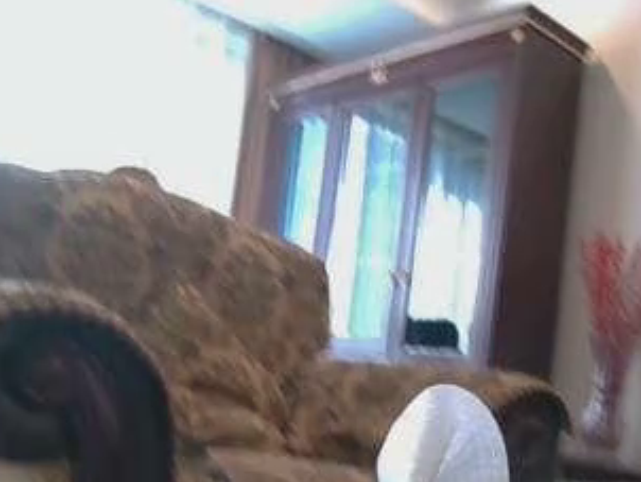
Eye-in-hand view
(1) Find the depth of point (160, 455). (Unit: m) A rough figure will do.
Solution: 1.08 m
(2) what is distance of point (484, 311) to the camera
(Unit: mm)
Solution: 2951 mm
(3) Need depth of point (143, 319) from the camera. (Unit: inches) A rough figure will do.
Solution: 67 in
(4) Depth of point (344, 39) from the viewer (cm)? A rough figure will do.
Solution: 419 cm
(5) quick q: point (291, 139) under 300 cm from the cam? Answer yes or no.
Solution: No
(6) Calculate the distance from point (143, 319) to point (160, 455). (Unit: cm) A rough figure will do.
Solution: 64 cm
